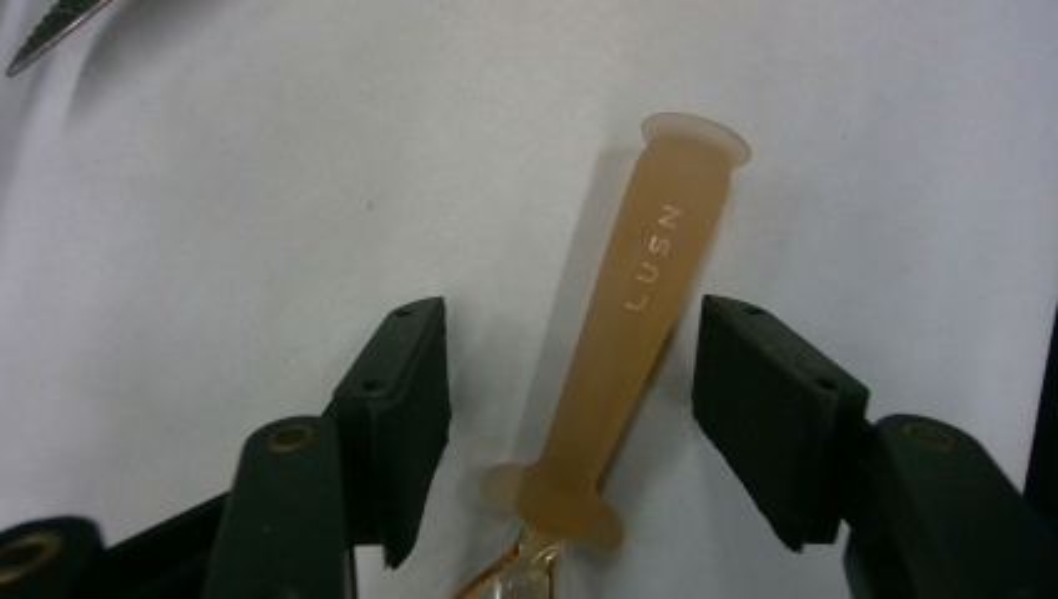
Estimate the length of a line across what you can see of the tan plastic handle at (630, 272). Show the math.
Actual size ≈ 8.3 cm
Opposite edges: (546, 529), (683, 115)
Size in the image = √((683 − 546)² + (529 − 115)²) = 436 px
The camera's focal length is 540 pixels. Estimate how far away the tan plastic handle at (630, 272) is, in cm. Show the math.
Depth = focal length × actual size ÷ size in the image = 540 × 8.3 ÷ 436 = 10.3 cm
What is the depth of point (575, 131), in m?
0.113
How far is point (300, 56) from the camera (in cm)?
11.4
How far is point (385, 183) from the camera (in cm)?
11.1
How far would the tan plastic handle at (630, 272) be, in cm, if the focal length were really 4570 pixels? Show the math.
Depth = focal length × actual size ÷ size in the image = 4570 × 8.3 ÷ 436 = 87.0 cm
